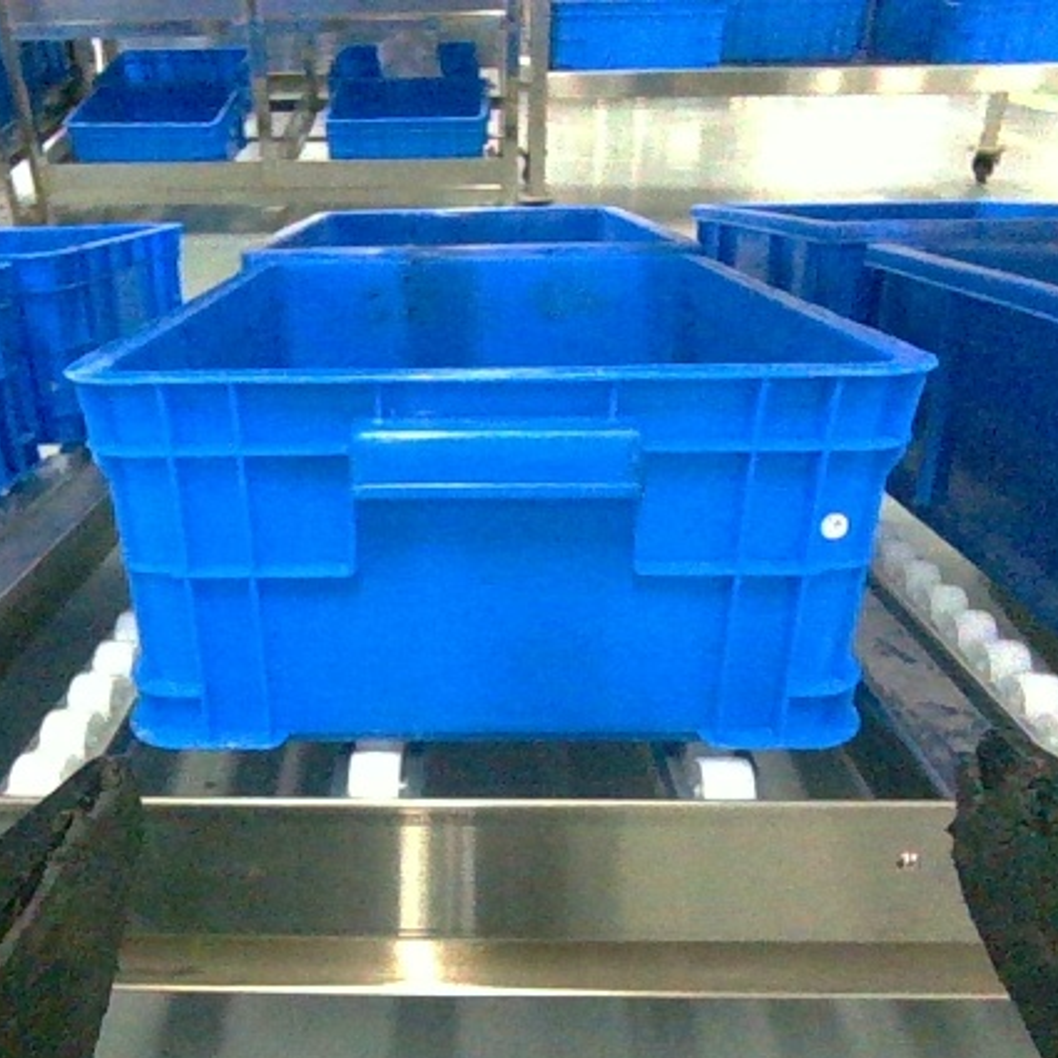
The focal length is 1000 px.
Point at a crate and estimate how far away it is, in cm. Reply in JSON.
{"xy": [526, 491], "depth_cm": 35.7}
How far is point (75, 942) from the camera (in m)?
0.085
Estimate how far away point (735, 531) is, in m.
0.380
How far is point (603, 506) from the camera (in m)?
0.376
